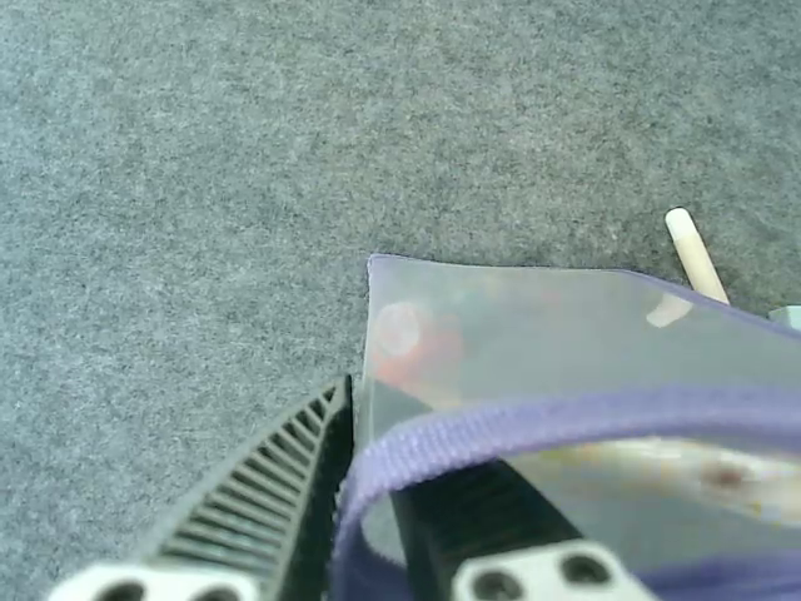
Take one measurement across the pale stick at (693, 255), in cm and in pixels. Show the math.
Real size ≈ 4.8 cm
Opposite edges: (673, 210), (712, 298)
Size in the image = √((712 − 673)² + (298 − 210)²) = 96 px
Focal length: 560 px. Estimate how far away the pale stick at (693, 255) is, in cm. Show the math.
Distance = focal length × real size / size in the image = 560 × 4.8 / 96 = 28.0 cm
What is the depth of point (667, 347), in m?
0.255
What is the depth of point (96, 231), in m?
0.301
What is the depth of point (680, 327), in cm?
25.9
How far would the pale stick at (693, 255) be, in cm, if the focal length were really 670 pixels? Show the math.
Distance = focal length × real size / size in the image = 670 × 4.8 / 96 = 33.5 cm
